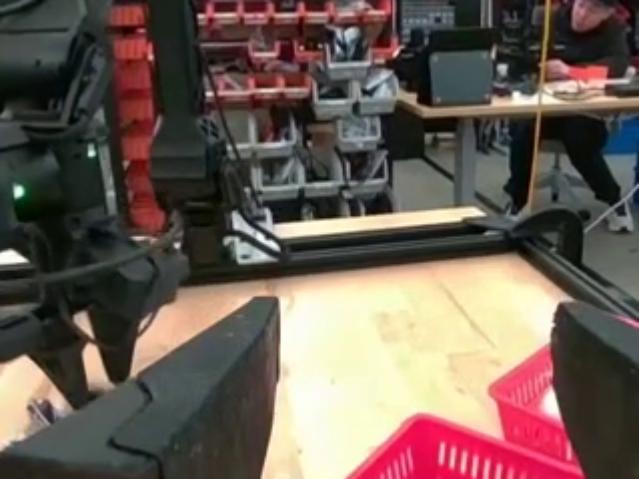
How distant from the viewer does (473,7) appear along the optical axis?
15.175 ft

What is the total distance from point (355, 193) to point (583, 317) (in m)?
2.226

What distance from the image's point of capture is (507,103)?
2245 mm

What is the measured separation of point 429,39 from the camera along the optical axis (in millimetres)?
2144

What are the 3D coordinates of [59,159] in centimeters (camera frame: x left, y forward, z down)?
(16.6, 42.2, -5.2)

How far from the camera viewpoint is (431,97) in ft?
7.219

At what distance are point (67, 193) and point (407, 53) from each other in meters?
2.088

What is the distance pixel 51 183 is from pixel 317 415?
0.246 meters

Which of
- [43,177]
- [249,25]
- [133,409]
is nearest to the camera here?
[133,409]

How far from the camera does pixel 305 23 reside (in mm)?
2145

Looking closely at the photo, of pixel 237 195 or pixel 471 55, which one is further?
pixel 471 55

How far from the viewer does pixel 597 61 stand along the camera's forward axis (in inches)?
105.17

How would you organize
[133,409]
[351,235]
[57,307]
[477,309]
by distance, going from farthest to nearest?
[351,235], [477,309], [57,307], [133,409]

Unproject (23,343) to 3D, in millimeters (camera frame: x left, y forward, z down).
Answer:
(188, 426, 66)

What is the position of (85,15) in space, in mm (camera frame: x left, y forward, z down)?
(156, 434, -150)

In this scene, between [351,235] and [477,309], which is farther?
[351,235]

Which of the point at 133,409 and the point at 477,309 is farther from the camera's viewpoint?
the point at 477,309

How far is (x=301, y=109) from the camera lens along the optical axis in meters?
2.238

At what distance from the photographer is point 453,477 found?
0.378 meters

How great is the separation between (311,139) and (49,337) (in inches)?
74.65

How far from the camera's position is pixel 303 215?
2.304 m

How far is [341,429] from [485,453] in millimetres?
133

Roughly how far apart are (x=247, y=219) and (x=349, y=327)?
20.3cm
